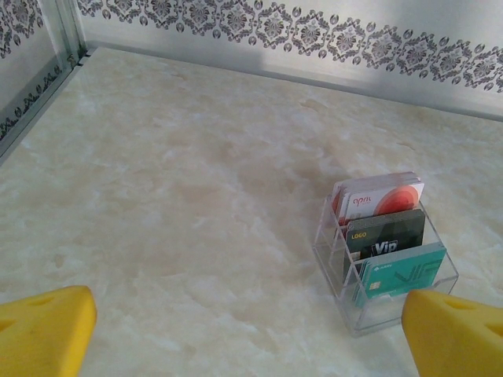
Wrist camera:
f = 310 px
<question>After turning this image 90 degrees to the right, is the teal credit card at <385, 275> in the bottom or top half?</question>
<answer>bottom</answer>
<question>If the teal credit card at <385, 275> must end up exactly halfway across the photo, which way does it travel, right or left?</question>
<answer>left</answer>
